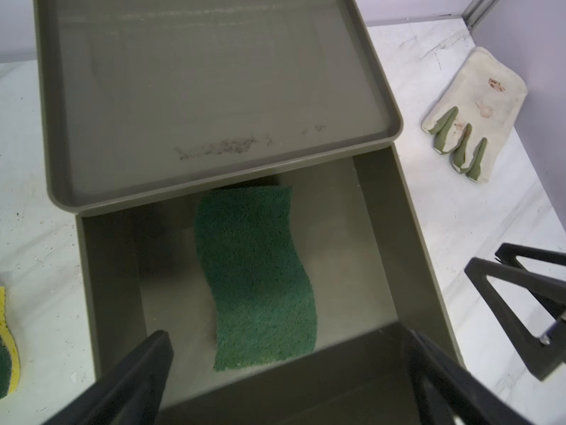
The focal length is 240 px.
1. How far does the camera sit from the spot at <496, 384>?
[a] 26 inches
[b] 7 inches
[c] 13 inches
[c] 13 inches
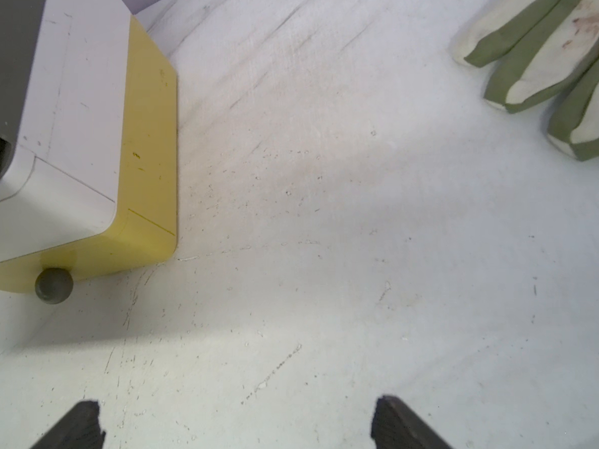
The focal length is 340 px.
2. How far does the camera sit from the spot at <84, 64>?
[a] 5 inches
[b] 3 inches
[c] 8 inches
[c] 8 inches
